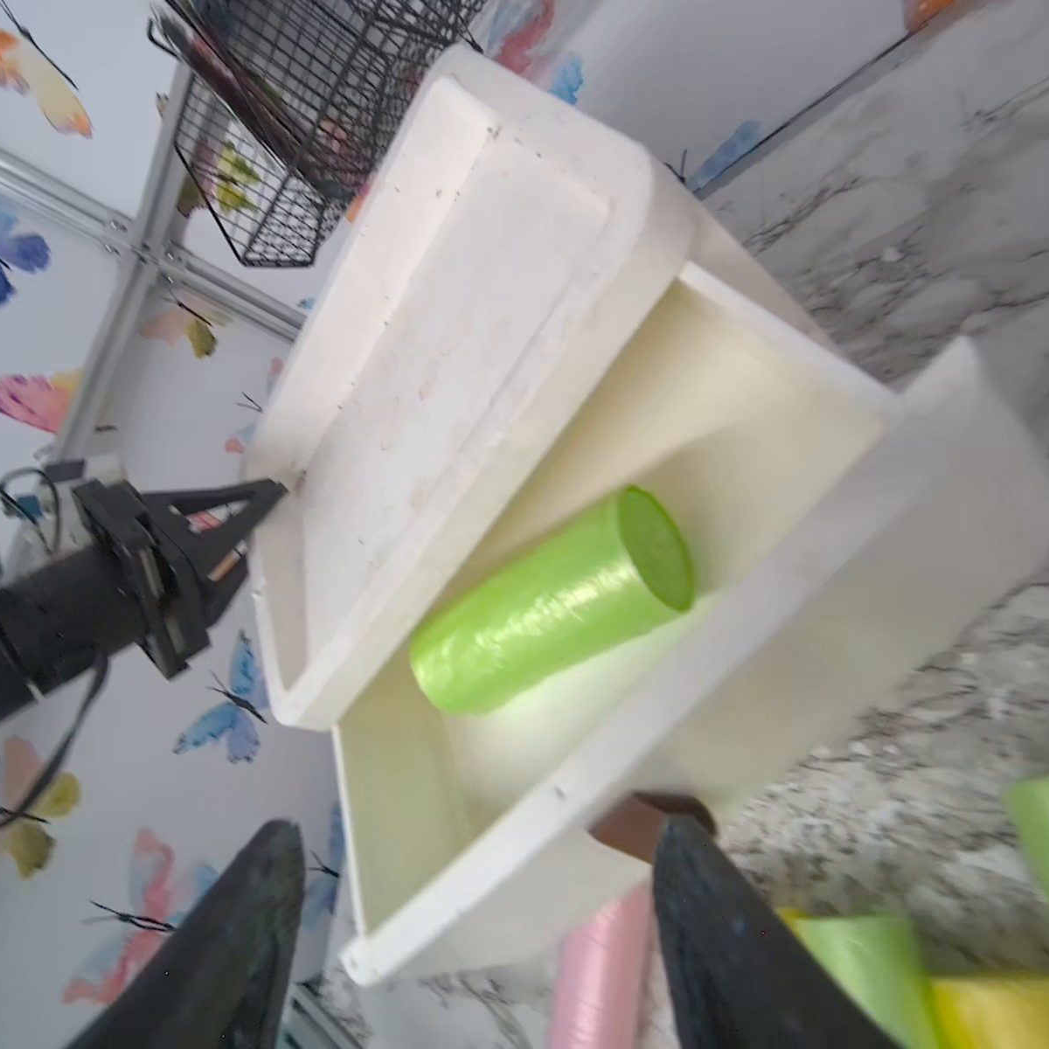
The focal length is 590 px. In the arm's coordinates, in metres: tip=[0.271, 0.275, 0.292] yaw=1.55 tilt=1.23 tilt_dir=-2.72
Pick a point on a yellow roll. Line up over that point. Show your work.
Yellow roll: at (995, 1010)
Where the gripper would land: (997, 896)
Gap right in the picture: about -0.004 m
Gap up in the picture: about -0.034 m
Picture right, in the arm's axes = (cos(yaw), sin(yaw)) = (cos(1.55), sin(1.55)) = (0.021, 1.000)
Picture up, in the arm's axes = (-sin(yaw), cos(yaw)) = (-1.000, 0.021)
Move = gap right * picture right + gap up * picture up = -0.004 * (0.021, 1.000) + (-0.034) * (-1.000, 0.021) = (0.034, -0.005) m
Target = tip + move = (0.271, 0.275) + (0.034, -0.005) = (0.305, 0.270) m
Length of the move = sqrt(0.034^2 + (-0.005)^2) = 0.034 m
Lined up before moving (within 0.02 m)? 0.034 >= 0.02, so no
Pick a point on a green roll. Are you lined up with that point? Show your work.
Green roll: at (605, 580)
Where the gripper would land: (997, 896)
Gap right in the picture: about -0.031 m
Gap up in the picture: about 0.087 m
Picture right, in the arm's axes = (cos(yaw), sin(yaw)) = (cos(1.55), sin(1.55)) = (0.021, 1.000)
Picture up, in the arm's axes = (-sin(yaw), cos(yaw)) = (-1.000, 0.021)
Move = gap right * picture right + gap up * picture up = -0.031 * (0.021, 1.000) + 0.087 * (-1.000, 0.021) = (-0.088, -0.029) m
Target = tip + move = (0.271, 0.275) + (-0.088, -0.029) = (0.183, 0.246) m
Length of the move = sqrt((-0.088)^2 + (-0.029)^2) = 0.093 m
Lined up (within 0.02 m)? 0.093 >= 0.02, so no
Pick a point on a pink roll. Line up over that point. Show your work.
Pink roll: at (605, 948)
Where the gripper would land: (997, 896)
Gap right in the picture: about -0.186 m
Gap up in the picture: about -0.023 m
Picture right, in the arm's axes = (cos(yaw), sin(yaw)) = (cos(1.55), sin(1.55)) = (0.021, 1.000)
Picture up, in the arm's axes = (-sin(yaw), cos(yaw)) = (-1.000, 0.021)
Move = gap right * picture right + gap up * picture up = -0.186 * (0.021, 1.000) + (-0.023) * (-1.000, 0.021) = (0.019, -0.186) m
Target = tip + move = (0.271, 0.275) + (0.019, -0.186) = (0.290, 0.089) m
Length of the move = sqrt(0.019^2 + (-0.186)^2) = 0.187 m
Lined up before moving (within 0.02 m)? 0.187 >= 0.02, so no
